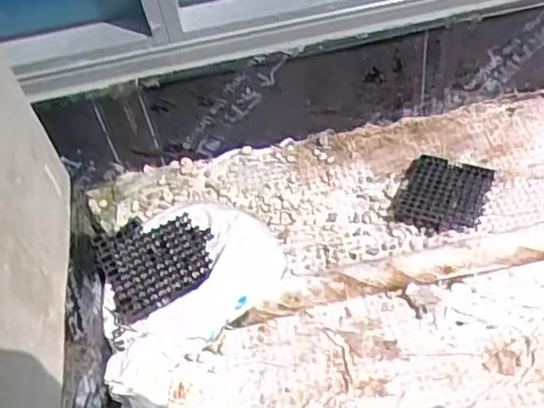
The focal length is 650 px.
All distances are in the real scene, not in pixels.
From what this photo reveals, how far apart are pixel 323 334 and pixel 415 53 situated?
80.4cm

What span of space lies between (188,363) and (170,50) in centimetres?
77.2

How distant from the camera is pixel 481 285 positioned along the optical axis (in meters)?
1.662

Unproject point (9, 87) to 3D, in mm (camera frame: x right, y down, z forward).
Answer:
(-500, -222, 1273)

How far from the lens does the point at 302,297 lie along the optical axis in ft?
5.354

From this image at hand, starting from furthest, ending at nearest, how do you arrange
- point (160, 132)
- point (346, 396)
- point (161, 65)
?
point (160, 132) → point (161, 65) → point (346, 396)

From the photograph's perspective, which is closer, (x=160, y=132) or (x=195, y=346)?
(x=195, y=346)

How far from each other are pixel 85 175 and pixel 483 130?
47.32 inches

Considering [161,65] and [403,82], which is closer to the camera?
[161,65]

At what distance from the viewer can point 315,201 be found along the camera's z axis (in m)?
1.867

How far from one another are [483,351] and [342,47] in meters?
0.855

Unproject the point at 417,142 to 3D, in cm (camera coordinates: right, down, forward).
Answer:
(44.6, -18.9, 198.2)

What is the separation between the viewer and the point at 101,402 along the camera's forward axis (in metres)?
1.464

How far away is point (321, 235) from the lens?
179.3 cm

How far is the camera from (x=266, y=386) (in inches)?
59.99

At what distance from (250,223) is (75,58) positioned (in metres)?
0.596

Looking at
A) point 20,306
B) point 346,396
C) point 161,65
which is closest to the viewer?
point 20,306

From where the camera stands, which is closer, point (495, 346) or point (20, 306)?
point (20, 306)

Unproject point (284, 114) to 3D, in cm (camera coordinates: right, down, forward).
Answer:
(3.9, -26.3, 192.1)

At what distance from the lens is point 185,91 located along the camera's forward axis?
1756 mm

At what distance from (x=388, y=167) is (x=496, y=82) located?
18.29 inches

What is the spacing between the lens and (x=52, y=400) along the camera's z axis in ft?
3.952

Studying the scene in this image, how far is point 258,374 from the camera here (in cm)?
154.4
